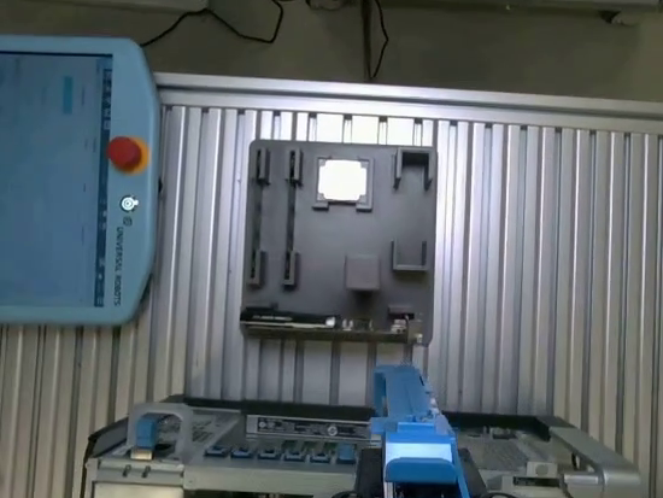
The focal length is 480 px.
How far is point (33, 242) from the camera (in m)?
0.484
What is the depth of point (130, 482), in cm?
34.3
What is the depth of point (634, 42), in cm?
139.7
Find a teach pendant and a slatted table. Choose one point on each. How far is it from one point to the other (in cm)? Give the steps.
Teach pendant: at (68, 185), depth ≈ 48.3 cm
Slatted table: at (574, 257), depth ≈ 52.8 cm
Difference in the image plane ≈ 54.3 cm
Depth difference = 52.8 - 48.3 = 4.5 cm
Distance = √(difference in the image plane² + depth difference²) = √(54.3² + 4.5²) = 54.5 cm
